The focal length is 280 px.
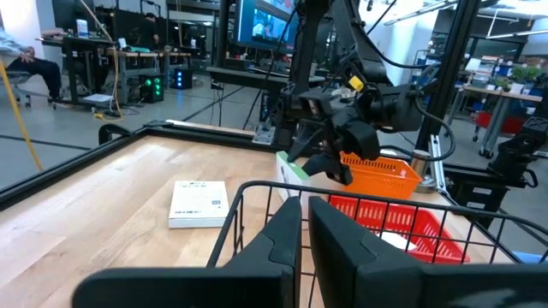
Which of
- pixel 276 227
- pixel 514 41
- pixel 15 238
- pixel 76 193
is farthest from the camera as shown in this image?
pixel 514 41

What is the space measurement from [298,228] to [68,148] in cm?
308.1

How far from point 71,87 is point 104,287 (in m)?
4.372

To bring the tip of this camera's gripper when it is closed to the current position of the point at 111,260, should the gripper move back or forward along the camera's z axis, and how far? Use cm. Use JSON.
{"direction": "forward", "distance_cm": 19.8}

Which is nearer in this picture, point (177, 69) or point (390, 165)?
point (390, 165)

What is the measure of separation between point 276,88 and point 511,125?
12.354 ft

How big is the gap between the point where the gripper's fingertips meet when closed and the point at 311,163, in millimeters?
361

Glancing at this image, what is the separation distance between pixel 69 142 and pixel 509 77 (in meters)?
5.146

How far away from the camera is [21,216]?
0.357 metres

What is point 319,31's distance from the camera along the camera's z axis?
2.225ft

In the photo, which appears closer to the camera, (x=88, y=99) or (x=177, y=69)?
(x=88, y=99)

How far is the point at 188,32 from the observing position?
414.6 cm

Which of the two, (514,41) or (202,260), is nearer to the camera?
(202,260)

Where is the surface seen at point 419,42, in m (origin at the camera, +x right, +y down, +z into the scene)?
(2.042, -1.626, 3.905)

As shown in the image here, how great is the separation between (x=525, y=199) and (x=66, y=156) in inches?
166.71

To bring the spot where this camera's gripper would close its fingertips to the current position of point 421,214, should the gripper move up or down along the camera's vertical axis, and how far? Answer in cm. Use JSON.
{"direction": "down", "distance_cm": 6.2}

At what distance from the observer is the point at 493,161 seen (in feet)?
2.435

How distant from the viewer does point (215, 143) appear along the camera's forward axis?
28.22 inches

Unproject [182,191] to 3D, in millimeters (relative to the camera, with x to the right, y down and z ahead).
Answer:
(-150, 55, 443)

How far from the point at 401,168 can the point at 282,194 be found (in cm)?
25.0

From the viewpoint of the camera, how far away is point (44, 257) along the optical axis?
298 millimetres

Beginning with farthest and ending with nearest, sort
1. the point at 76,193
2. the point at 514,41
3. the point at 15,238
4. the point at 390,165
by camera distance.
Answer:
1. the point at 514,41
2. the point at 390,165
3. the point at 76,193
4. the point at 15,238

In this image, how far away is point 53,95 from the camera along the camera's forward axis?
3413mm

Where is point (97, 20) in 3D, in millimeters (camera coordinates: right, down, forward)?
(-2197, -1677, 3362)

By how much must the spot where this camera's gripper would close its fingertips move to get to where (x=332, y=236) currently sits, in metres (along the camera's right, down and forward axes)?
(0.005, 0.002, -0.036)

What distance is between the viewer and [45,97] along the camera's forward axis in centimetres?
356.9

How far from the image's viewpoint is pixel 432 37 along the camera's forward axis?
12.609ft
